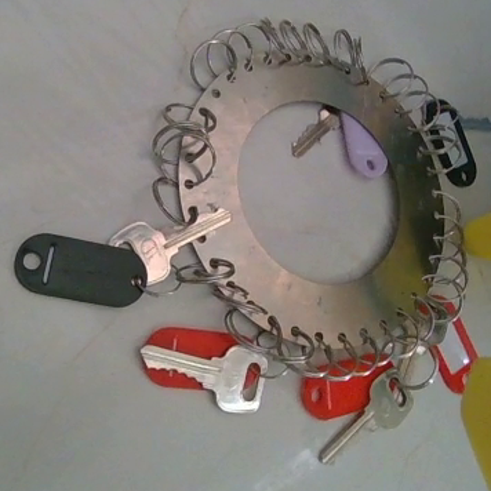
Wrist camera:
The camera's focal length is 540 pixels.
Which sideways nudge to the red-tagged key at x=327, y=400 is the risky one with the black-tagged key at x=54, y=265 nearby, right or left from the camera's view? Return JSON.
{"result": "left"}
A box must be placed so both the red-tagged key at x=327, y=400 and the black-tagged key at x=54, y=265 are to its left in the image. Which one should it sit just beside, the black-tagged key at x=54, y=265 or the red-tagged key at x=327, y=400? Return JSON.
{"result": "the red-tagged key"}
